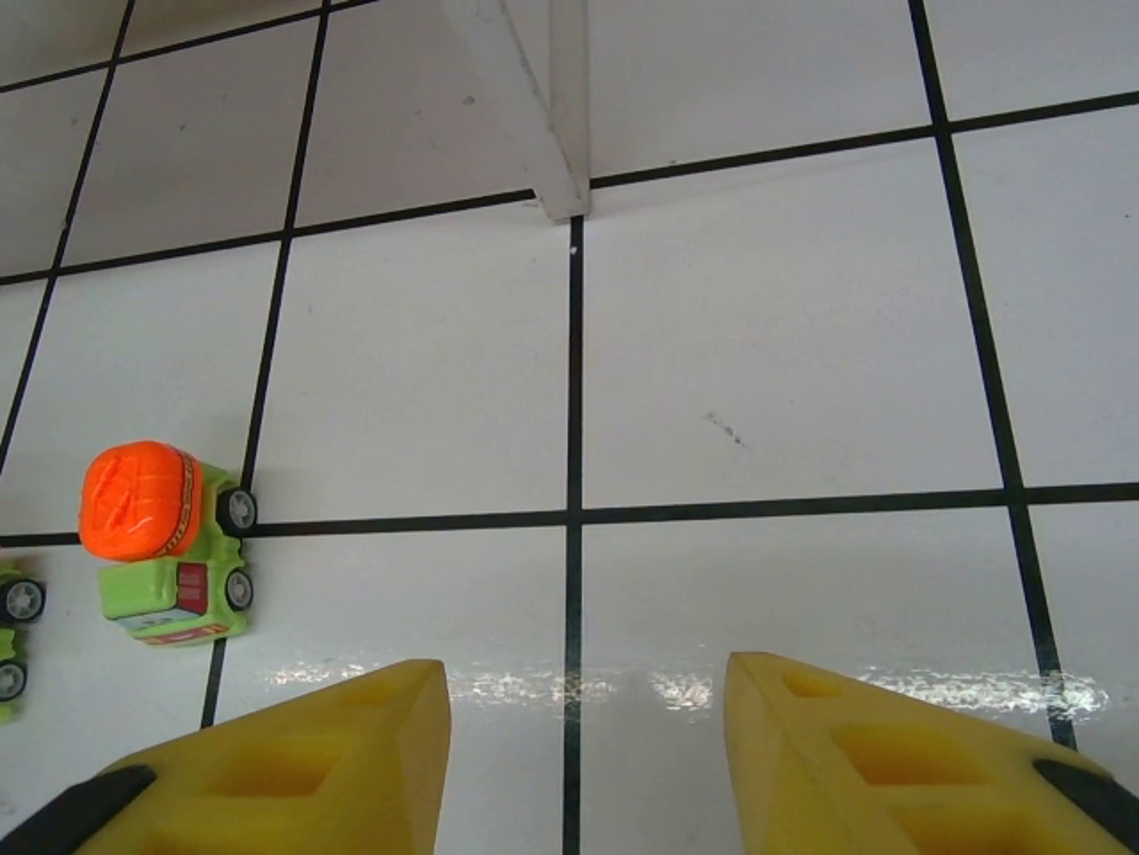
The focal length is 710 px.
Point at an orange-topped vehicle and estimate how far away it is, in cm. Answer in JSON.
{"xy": [168, 515], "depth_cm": 17.1}
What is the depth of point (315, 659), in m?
0.183
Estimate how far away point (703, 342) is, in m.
0.183
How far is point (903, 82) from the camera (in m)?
0.192
